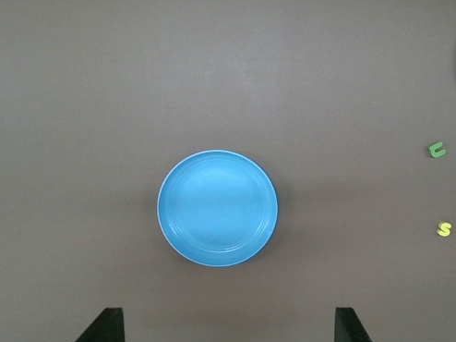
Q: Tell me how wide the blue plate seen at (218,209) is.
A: 20.0 centimetres wide.
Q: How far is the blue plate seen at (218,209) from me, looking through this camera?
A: The depth is 60.9 centimetres.
